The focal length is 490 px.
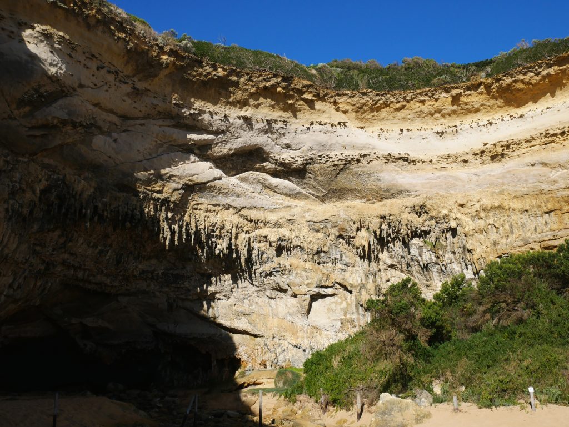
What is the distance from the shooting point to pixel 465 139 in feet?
57.8

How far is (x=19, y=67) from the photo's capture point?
42.2ft

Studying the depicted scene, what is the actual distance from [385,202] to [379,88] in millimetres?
5287

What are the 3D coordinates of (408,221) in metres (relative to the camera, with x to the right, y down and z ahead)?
(4.31, 0.29, 17.00)

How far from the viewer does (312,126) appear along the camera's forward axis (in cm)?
1756

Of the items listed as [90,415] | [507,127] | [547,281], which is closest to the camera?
[90,415]

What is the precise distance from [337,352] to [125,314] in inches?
280

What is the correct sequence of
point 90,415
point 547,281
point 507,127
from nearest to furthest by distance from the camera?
point 90,415 → point 547,281 → point 507,127

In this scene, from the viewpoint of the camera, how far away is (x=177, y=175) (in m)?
15.8

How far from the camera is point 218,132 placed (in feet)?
54.4

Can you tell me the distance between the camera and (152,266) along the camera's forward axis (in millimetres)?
16062

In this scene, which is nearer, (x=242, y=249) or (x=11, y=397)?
(x=11, y=397)

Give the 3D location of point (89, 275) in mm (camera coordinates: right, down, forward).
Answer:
(-6004, 1913, 15070)

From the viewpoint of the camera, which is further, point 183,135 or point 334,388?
point 183,135

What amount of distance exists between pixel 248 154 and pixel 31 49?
724cm

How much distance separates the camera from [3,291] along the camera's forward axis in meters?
13.1

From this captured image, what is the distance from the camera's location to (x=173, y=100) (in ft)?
51.6

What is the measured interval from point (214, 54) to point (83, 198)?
829 centimetres

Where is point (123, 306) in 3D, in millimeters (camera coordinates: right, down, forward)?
(-5294, 3061, 16078)

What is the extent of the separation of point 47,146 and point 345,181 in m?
9.74

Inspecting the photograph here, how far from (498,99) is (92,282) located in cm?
1521

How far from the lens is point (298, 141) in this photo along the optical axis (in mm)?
17484
